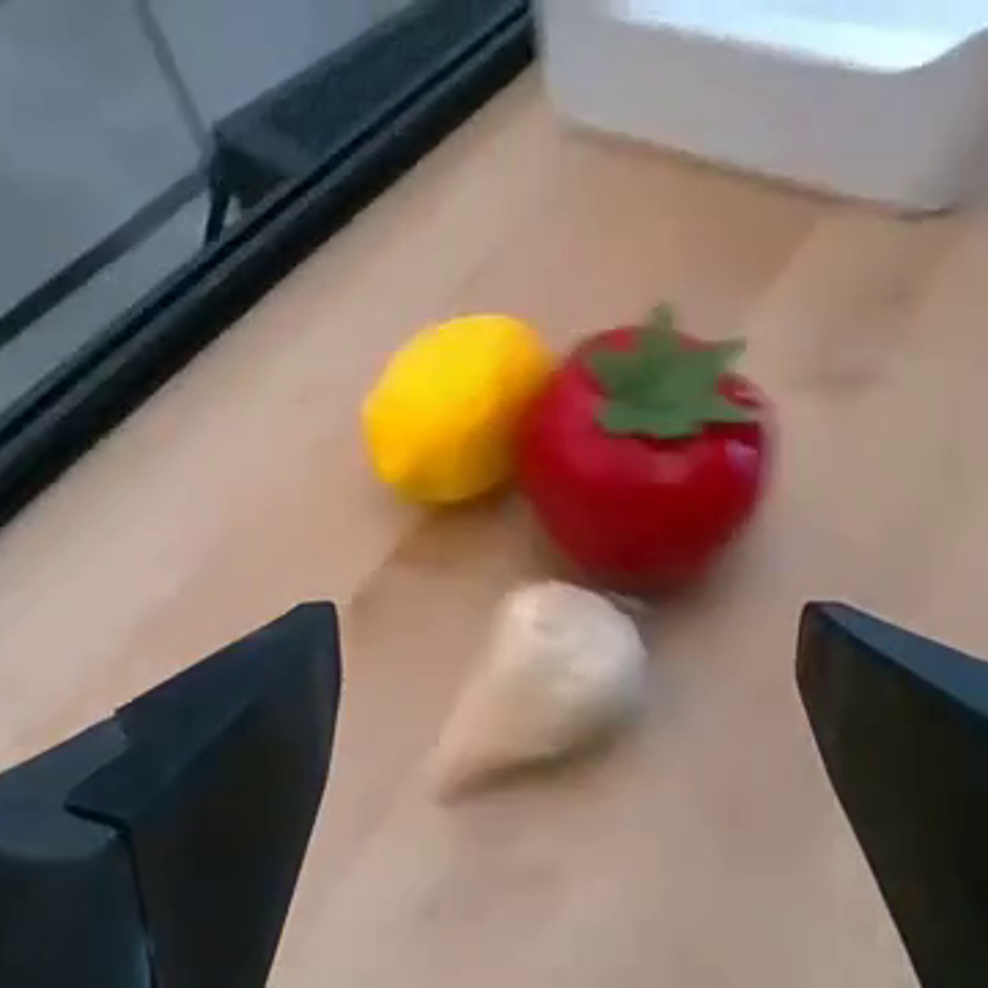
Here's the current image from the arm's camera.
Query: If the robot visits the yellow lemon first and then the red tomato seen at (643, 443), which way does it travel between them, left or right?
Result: right
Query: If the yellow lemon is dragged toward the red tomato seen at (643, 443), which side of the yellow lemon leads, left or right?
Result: right
